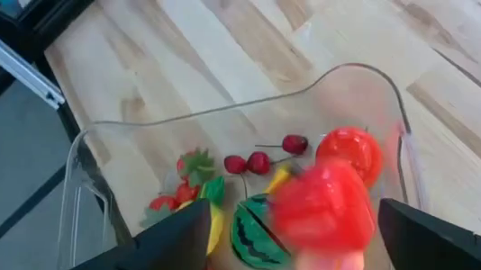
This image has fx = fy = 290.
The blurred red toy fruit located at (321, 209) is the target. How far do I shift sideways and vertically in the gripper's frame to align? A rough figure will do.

Right by 2 cm and down by 4 cm

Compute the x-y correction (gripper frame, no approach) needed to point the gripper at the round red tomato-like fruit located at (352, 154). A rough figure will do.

Right by 5 cm and down by 2 cm

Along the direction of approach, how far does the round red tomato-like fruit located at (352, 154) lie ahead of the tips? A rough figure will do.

About 12 cm

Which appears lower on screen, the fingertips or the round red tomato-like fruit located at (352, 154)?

The fingertips

